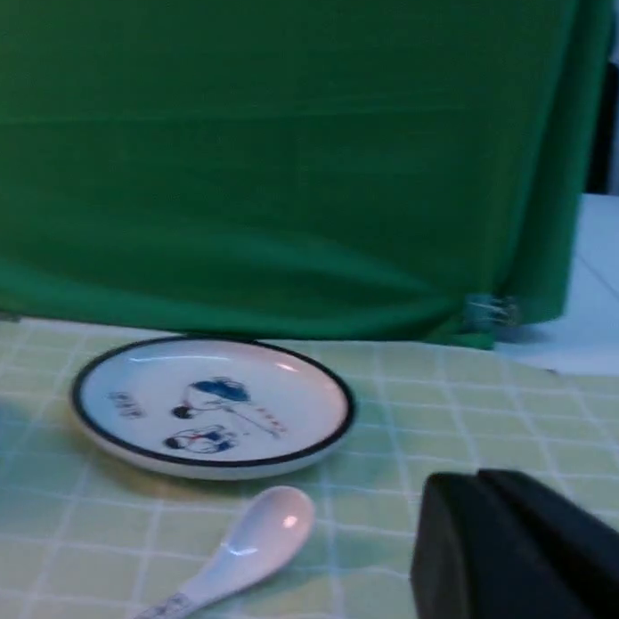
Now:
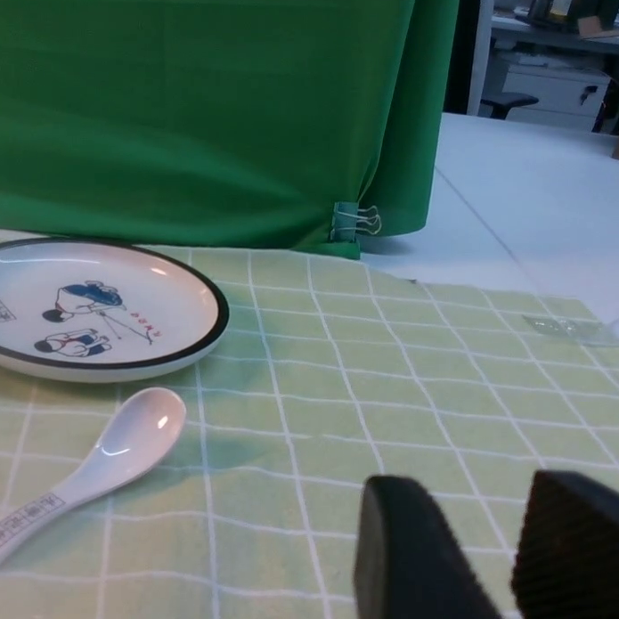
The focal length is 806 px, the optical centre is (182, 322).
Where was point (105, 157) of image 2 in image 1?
[230, 257]
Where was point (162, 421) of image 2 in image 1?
[289, 521]
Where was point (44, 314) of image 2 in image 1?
[173, 411]
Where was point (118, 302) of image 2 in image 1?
[244, 398]
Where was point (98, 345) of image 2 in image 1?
[225, 441]
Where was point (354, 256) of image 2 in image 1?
[488, 346]
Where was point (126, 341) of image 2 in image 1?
[252, 437]
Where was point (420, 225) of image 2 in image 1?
[559, 313]
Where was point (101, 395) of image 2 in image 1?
[227, 492]
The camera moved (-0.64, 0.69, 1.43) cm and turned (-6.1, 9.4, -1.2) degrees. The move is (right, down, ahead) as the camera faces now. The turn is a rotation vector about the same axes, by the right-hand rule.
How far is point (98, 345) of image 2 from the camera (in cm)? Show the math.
Same point in image 1: (225, 441)
Lens distortion: small
With the camera's turn undone = (225, 441) rotated by (6.1, -9.4, 1.2) degrees = (91, 354)
Disparity in y = 354 − 345 = 9 px, too small to triangulate
Depth by eye ≈ 50.1 cm
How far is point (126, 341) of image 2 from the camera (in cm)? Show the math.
Same point in image 1: (252, 437)
Lens distortion: small
With the camera's turn undone = (252, 437) rotated by (6.1, -9.4, 1.2) degrees = (118, 350)
Disparity in y = 350 − 341 = 9 px, too small to triangulate
Depth by eye ≈ 50.6 cm
